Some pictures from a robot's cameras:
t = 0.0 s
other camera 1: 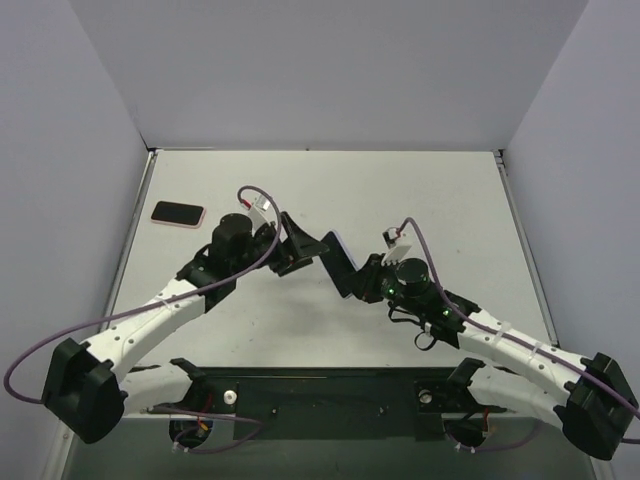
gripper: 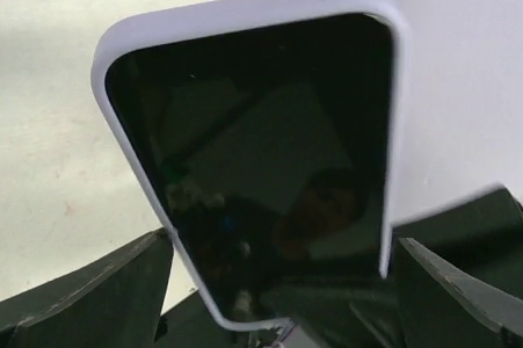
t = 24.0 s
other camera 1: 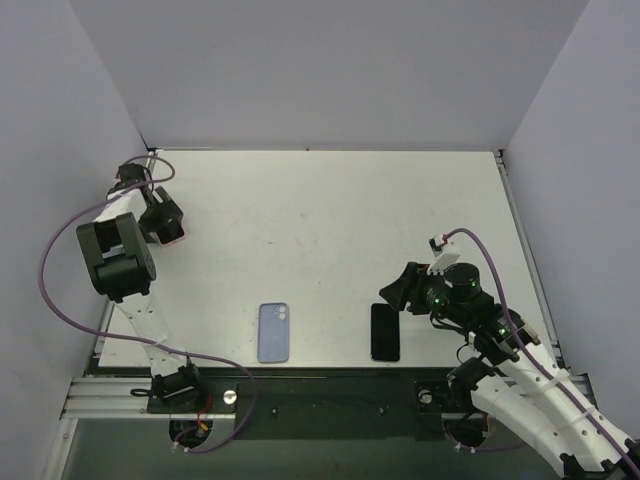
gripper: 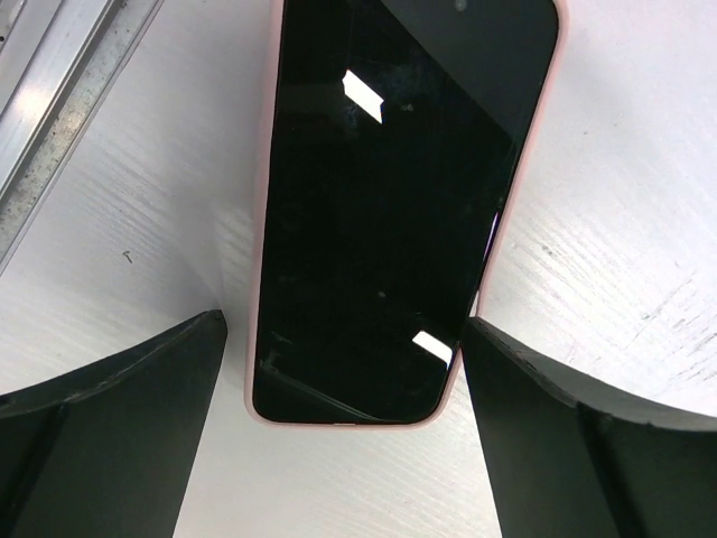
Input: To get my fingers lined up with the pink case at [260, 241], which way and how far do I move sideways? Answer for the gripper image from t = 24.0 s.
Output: 2.4 centimeters left
